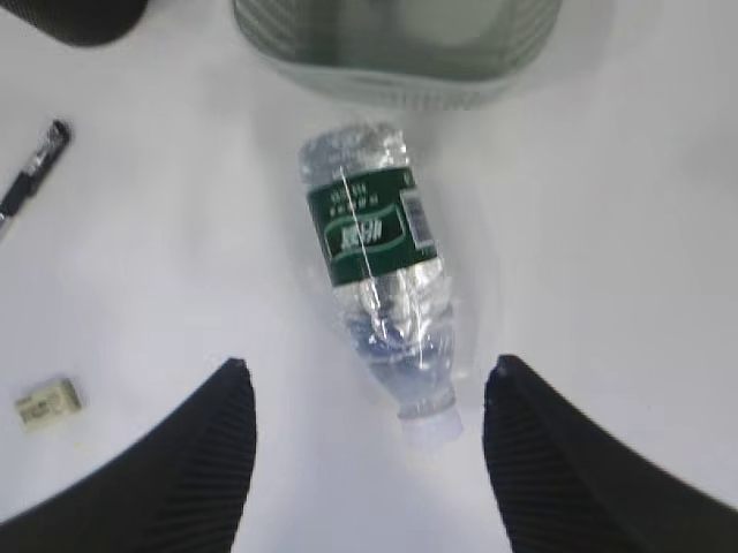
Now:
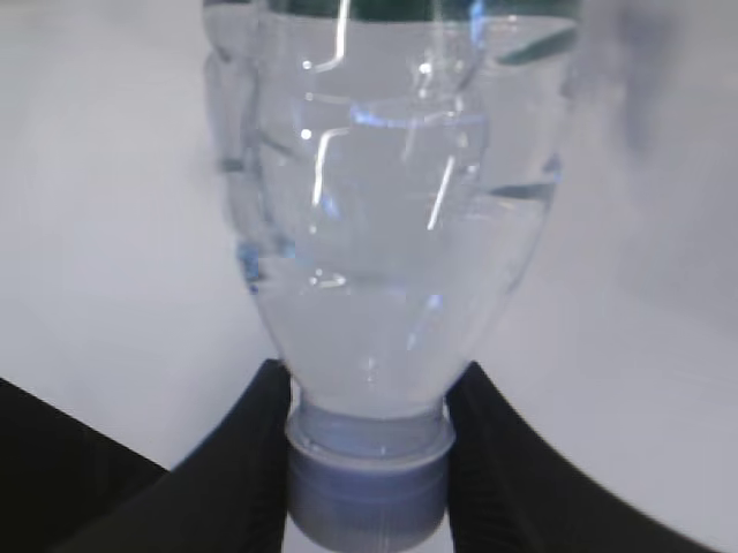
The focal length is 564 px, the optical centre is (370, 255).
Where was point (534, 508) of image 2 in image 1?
on the gripper
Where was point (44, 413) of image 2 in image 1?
out of view
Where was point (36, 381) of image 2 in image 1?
out of view
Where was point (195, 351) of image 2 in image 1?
out of view
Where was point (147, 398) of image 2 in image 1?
out of view
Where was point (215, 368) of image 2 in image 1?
out of view
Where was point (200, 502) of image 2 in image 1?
on the gripper
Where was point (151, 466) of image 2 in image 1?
out of view
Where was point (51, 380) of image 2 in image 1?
out of view
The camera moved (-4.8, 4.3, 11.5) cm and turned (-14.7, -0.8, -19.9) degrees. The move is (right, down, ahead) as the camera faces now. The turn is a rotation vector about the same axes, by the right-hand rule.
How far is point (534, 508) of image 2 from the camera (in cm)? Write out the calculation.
In image 1: it moves with the camera, so can't triangulate
Depth by eye ≈ 6.7 cm
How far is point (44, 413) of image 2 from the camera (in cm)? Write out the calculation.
In image 1: out of view, so can't triangulate
Depth by eye ≈ 29.5 cm
